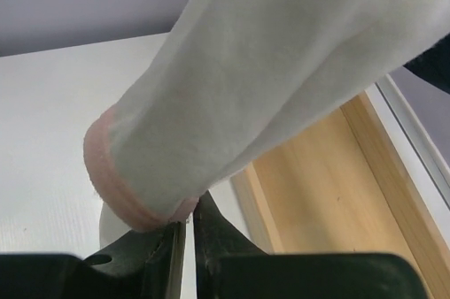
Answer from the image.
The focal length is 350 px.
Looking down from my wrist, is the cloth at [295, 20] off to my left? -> No
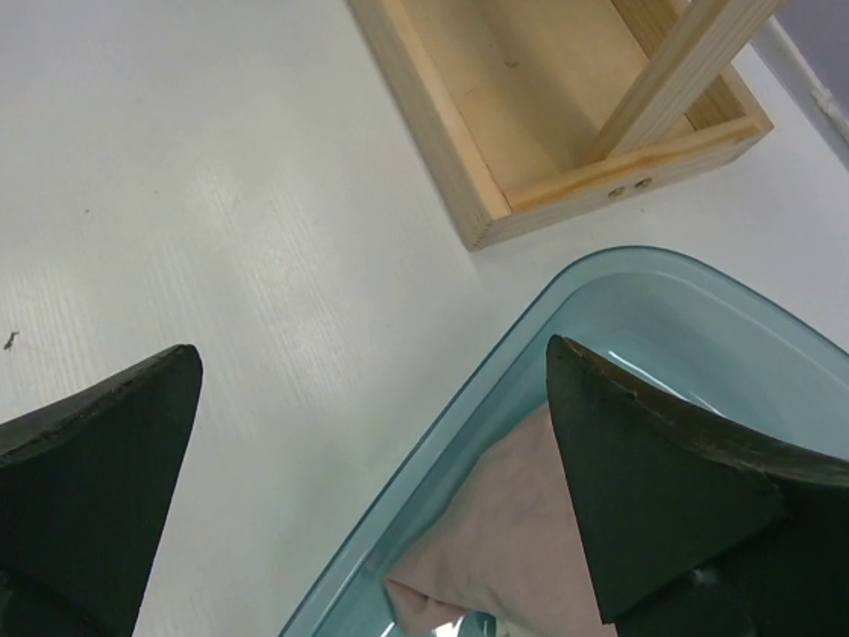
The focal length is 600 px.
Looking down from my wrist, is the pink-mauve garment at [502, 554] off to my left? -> No
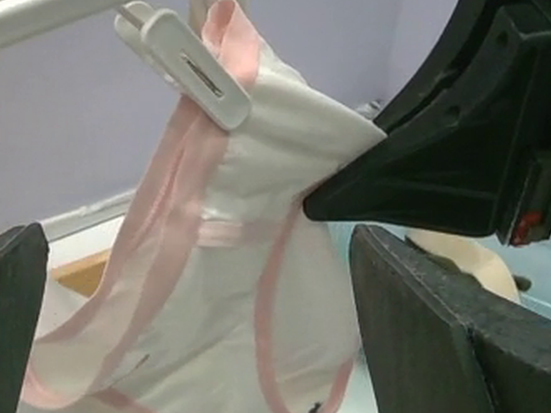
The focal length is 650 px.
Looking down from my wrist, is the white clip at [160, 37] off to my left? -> Yes
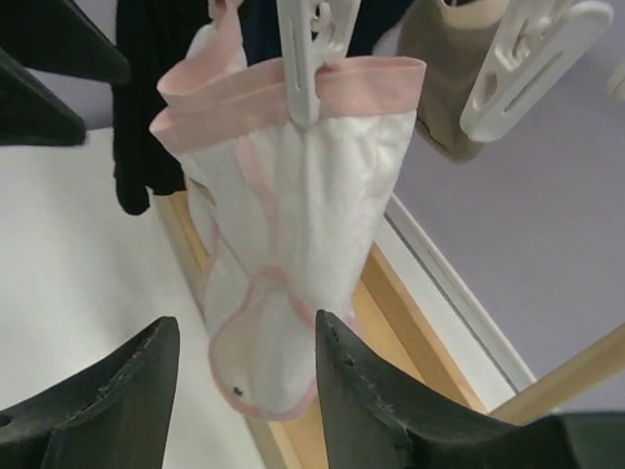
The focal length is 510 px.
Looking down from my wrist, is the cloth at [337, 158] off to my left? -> No
